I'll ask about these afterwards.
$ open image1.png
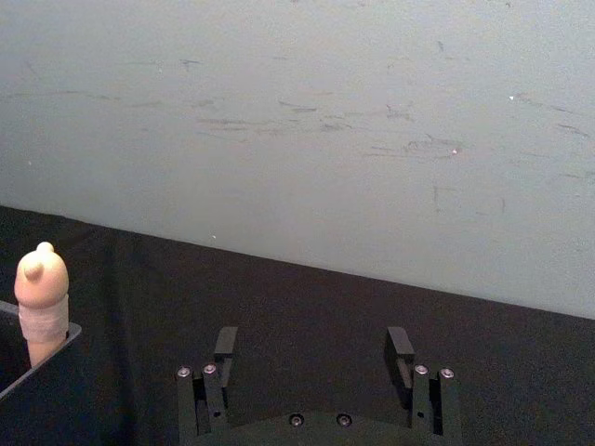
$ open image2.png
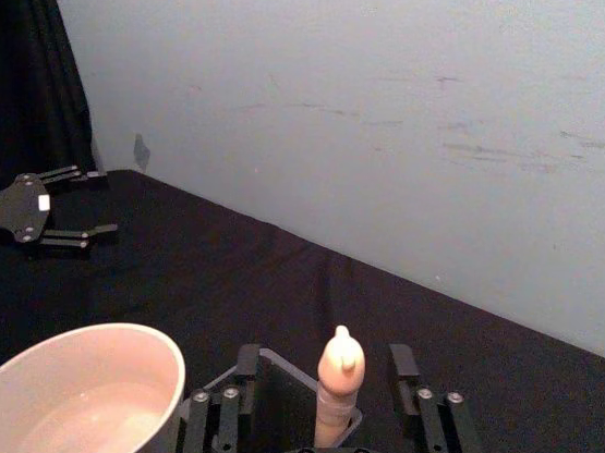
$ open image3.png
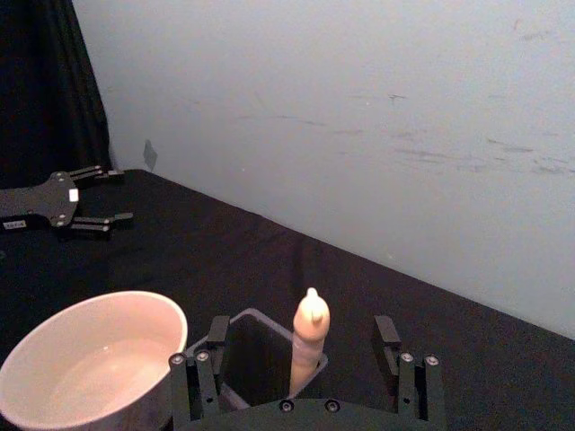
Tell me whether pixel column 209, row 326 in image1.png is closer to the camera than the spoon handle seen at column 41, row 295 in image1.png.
nope

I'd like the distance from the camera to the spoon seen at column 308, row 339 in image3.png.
approximately 16.4 cm

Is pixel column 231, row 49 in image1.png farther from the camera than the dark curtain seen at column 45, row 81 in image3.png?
nope

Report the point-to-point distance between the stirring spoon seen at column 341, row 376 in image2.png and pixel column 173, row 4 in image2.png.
approximately 61.6 cm

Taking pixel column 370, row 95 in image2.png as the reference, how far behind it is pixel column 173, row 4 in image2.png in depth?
approximately 16.3 cm

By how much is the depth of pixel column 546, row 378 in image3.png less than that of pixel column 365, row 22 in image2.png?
10.3 cm

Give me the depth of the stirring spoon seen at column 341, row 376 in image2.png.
approximately 15.0 cm

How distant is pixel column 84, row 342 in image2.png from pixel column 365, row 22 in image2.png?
approximately 37.3 cm

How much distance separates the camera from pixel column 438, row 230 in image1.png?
approximately 37.9 cm

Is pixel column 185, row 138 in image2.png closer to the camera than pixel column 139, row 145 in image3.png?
yep

